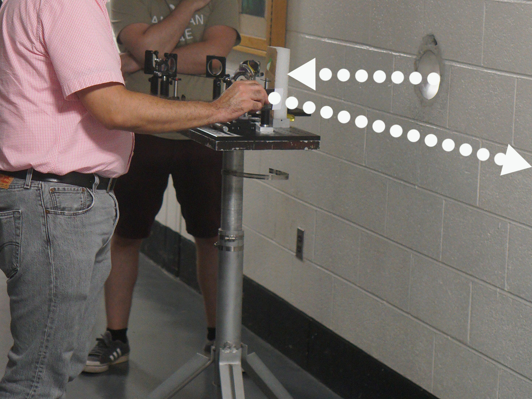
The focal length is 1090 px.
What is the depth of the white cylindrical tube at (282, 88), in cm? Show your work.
Edges: (282, 47), (280, 120)
Physical span ≈ 20.4 cm
Span in pixels = √((282 − 280)² + (120 − 47)²) = 73 px
Distance from the camera = focal length × physical span ÷ span in pixels = 1090 × 20.4 ÷ 73 = 304.6 cm
